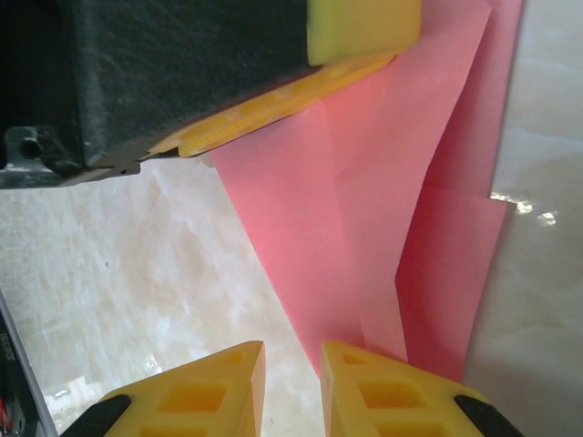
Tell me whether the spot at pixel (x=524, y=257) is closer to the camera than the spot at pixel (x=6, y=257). yes
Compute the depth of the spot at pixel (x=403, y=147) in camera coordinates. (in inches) 3.5
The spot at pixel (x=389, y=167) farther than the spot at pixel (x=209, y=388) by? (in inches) 0.9
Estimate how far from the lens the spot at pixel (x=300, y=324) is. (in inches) 4.5
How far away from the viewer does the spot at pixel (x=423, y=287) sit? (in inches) 3.4
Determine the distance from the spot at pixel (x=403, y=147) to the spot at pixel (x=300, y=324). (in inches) 2.5
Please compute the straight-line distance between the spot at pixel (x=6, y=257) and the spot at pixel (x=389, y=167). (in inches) 17.1
